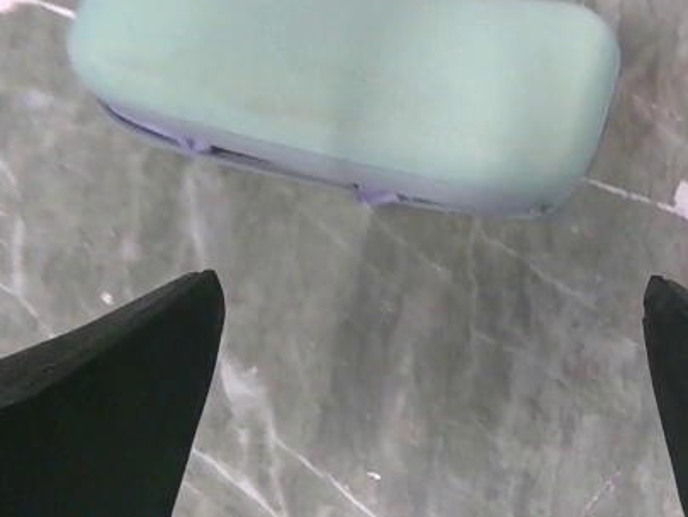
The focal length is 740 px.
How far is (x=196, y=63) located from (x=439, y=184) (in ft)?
0.276

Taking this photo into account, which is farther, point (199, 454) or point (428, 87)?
point (199, 454)

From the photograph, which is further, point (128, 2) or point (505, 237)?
point (505, 237)

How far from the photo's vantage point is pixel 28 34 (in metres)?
0.316

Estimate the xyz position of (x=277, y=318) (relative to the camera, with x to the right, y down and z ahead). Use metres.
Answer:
(-0.023, 0.022, 0.279)

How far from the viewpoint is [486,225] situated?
267mm

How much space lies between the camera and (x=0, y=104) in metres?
0.314

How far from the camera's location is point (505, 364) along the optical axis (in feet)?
0.852

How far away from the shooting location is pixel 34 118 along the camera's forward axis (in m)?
0.310

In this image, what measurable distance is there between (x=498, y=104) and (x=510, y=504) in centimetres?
13.7

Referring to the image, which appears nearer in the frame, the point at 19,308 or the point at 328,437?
the point at 328,437

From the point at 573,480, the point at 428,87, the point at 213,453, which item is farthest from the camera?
the point at 213,453

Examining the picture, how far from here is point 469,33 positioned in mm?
223

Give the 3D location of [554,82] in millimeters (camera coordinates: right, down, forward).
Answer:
(65, -54, 216)

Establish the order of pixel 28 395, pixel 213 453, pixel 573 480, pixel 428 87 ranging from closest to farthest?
1. pixel 28 395
2. pixel 428 87
3. pixel 573 480
4. pixel 213 453

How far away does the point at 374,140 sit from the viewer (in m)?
0.223

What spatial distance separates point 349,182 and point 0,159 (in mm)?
154

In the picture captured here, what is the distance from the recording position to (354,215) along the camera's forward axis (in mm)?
278

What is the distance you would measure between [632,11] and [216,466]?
0.756 ft

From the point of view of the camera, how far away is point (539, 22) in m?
0.221

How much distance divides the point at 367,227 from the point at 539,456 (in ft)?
0.337

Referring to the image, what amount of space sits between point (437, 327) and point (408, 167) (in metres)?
0.070

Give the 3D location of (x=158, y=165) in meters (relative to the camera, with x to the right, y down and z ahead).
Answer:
(-0.070, -0.036, 0.297)
